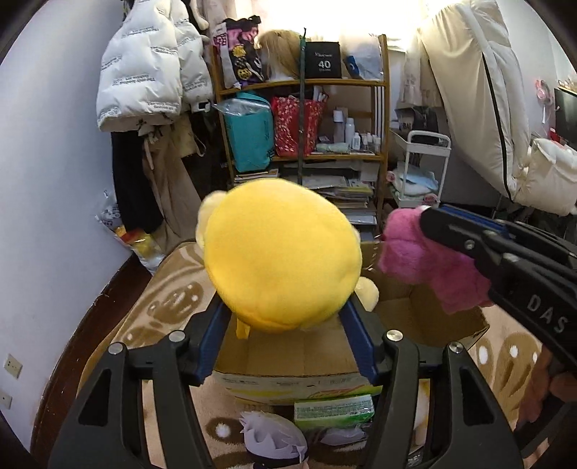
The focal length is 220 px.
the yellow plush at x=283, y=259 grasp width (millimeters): 73
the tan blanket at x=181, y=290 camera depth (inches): 14.3
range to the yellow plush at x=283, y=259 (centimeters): 9.3
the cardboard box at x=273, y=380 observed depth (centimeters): 13.4
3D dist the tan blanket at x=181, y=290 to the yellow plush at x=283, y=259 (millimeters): 342
